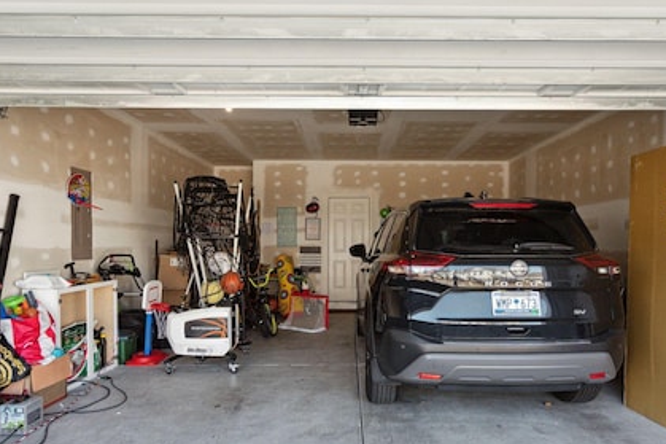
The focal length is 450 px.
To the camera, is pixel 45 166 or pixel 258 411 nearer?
pixel 258 411

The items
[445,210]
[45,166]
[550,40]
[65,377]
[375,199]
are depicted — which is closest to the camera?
[550,40]

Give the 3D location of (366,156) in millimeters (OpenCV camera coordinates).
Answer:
(622, -1144, 8138)

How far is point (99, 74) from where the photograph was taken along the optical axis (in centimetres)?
297

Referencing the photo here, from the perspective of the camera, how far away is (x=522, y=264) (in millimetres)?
2518

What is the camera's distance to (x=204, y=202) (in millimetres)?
5941

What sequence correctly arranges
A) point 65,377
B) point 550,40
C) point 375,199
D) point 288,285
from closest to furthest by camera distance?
point 550,40
point 65,377
point 288,285
point 375,199

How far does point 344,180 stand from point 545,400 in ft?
19.1

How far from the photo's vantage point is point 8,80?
305 cm

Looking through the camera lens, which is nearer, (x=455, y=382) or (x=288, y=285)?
(x=455, y=382)

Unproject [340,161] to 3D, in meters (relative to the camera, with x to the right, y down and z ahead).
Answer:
(0.17, -1.11, 8.53)

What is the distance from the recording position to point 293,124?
603 cm

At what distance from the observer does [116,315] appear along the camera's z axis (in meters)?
4.64

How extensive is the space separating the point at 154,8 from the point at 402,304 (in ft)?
6.46

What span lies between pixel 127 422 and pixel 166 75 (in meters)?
2.34

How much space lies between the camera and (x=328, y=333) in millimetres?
6223

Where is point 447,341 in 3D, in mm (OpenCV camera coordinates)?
(668, 696, 2515)

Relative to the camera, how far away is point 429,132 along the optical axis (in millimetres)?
6242

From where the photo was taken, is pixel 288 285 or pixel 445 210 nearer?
pixel 445 210

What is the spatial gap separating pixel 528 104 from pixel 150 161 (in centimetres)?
509

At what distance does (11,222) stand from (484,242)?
12.1 feet

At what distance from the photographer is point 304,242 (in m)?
8.58

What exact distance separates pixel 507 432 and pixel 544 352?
0.70 m
